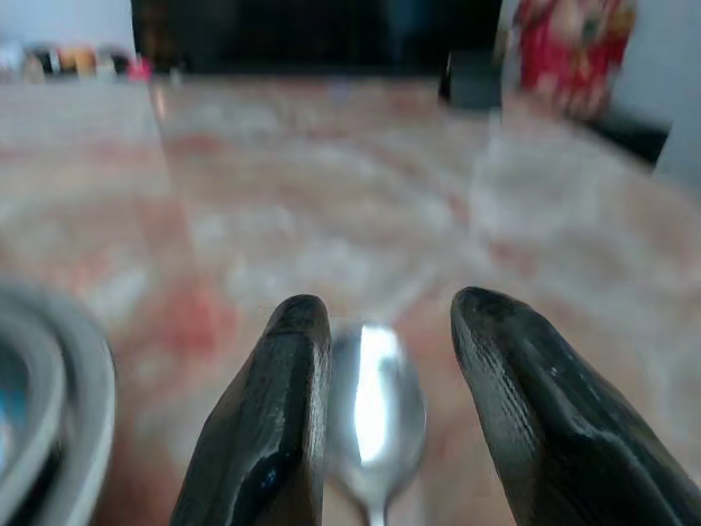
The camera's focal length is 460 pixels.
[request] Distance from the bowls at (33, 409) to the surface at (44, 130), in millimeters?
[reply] 469
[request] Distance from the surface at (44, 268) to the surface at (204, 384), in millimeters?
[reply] 137
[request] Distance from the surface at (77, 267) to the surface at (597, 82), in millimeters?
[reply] 1437
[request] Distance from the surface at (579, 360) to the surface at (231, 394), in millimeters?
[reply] 52
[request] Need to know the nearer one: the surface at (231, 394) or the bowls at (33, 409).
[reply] surface at (231, 394)
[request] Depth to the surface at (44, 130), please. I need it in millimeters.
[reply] 475
